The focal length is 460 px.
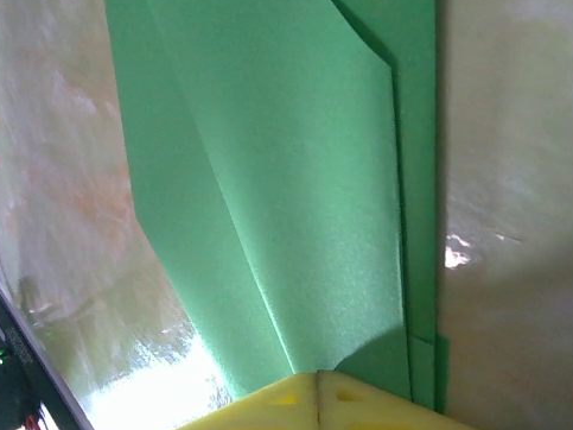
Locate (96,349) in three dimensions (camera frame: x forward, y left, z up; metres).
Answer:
(0.217, 0.088, -0.062)

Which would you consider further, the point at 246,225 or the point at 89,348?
the point at 89,348

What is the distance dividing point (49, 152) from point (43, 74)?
0.110 feet

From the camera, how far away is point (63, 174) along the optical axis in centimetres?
18.9

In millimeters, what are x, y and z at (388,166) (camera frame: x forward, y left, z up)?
(68, -15, 7)

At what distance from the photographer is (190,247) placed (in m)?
0.12

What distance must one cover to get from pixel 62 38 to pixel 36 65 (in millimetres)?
35

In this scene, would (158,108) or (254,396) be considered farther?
(158,108)

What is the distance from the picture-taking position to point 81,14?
138 millimetres

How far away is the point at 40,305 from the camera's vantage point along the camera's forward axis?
0.935 feet

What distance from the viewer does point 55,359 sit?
0.30m

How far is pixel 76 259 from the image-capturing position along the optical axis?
0.672ft

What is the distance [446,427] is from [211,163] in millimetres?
70

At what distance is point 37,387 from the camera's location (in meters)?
0.33

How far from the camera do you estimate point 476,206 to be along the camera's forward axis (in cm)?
6.1

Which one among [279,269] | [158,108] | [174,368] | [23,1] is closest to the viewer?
[279,269]

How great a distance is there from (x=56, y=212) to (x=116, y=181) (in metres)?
0.08

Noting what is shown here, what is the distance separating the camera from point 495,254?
6.0cm

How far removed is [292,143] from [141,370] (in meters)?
0.13

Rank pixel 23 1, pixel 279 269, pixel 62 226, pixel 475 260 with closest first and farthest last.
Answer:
pixel 475 260 → pixel 279 269 → pixel 23 1 → pixel 62 226

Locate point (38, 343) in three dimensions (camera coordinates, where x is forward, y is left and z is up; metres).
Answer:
(0.325, 0.171, -0.089)

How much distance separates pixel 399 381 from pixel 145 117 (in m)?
0.09

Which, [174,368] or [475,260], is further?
[174,368]
